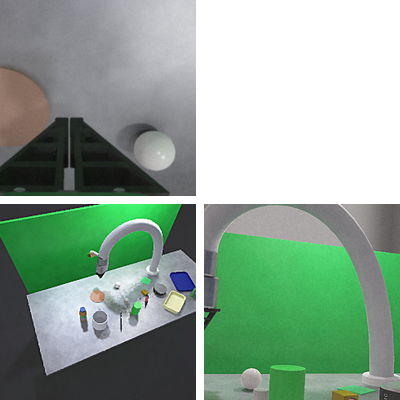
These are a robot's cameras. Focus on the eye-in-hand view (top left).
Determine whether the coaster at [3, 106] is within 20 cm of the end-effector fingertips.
Yes
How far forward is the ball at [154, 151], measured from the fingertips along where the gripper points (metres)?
0.052 m
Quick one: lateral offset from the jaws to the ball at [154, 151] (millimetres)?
Right 84 mm
